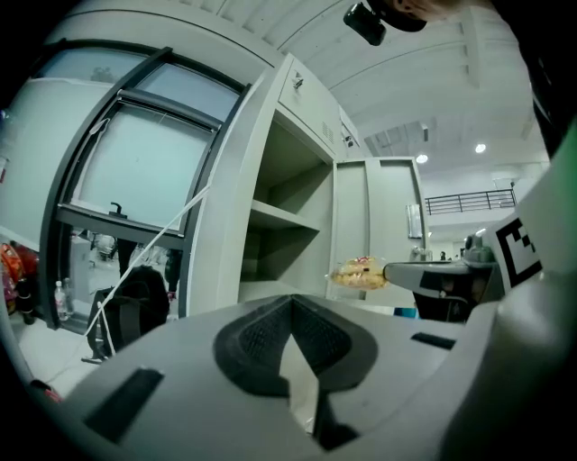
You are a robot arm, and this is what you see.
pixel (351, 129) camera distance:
58cm
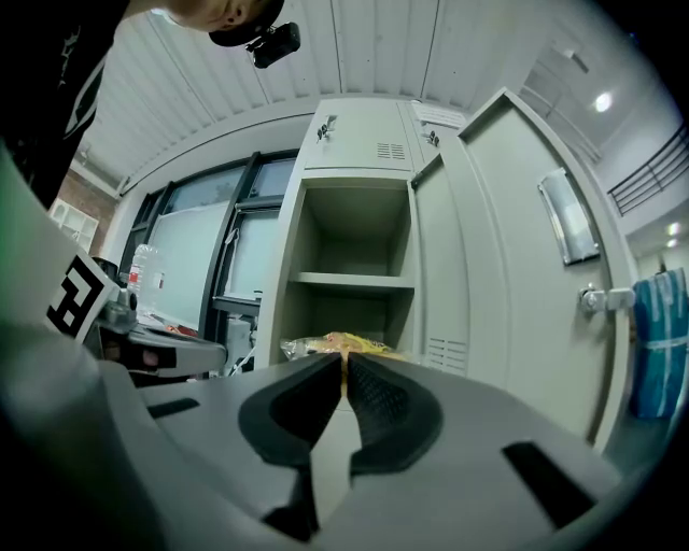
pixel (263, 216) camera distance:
124cm
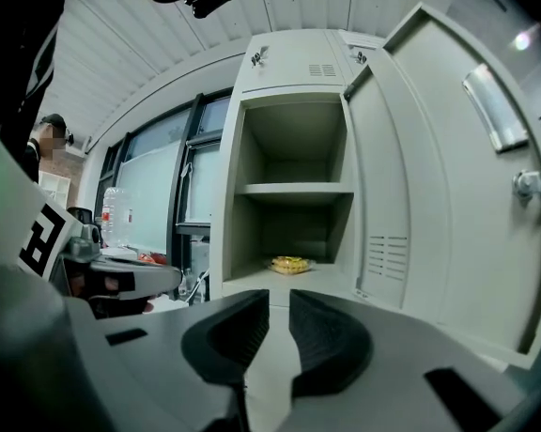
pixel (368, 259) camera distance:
20cm
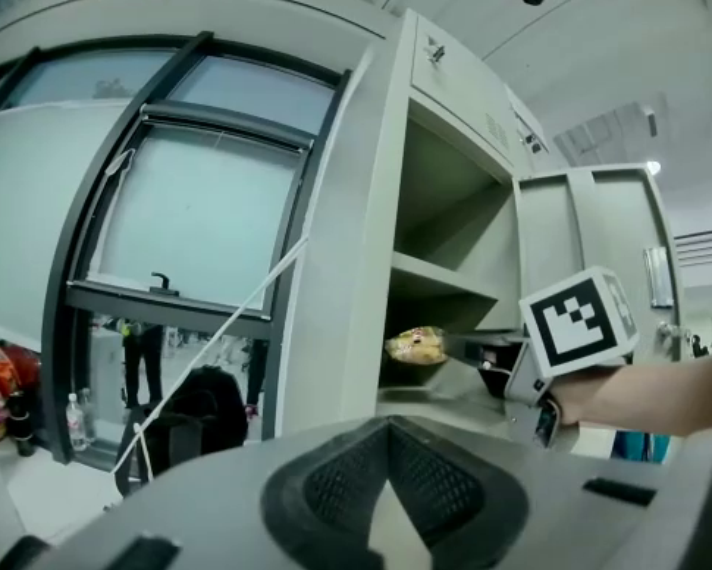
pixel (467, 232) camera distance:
45cm
